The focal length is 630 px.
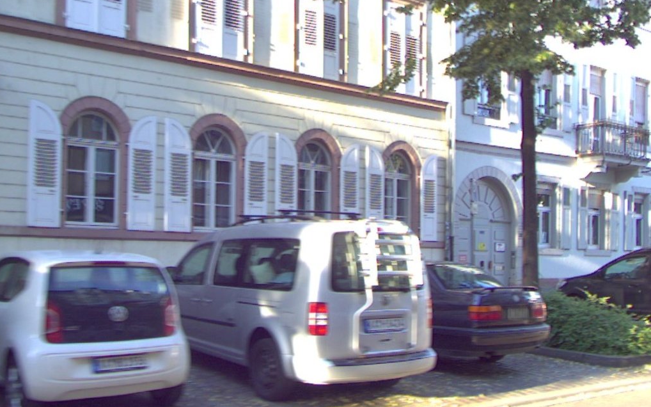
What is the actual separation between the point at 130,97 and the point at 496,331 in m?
7.89

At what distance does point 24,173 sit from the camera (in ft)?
34.8

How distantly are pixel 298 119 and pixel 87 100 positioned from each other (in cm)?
490

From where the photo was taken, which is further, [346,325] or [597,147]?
[597,147]

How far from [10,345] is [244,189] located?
8701 millimetres

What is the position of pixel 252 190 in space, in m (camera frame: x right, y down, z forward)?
(-1.60, -0.27, 13.61)

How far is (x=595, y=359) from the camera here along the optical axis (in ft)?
31.6

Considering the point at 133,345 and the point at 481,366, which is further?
the point at 481,366

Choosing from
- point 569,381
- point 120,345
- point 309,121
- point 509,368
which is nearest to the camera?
point 120,345

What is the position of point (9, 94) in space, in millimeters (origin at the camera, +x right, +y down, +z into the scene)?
(-5556, -1869, 10554)

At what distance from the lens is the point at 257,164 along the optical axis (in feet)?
45.0

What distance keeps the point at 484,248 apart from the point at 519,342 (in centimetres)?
1060

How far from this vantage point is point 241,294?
686 cm

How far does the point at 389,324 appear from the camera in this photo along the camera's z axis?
6.37m

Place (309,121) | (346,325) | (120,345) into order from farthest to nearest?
(309,121), (346,325), (120,345)

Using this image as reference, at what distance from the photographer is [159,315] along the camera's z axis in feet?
18.8

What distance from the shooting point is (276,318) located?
626cm

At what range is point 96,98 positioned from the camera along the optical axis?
1157 centimetres

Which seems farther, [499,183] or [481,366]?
[499,183]

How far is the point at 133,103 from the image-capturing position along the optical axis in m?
12.0

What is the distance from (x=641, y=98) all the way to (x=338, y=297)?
2159 cm

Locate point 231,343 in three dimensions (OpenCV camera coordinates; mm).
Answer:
(-1071, 1533, 7013)

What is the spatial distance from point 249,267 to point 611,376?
4986 mm
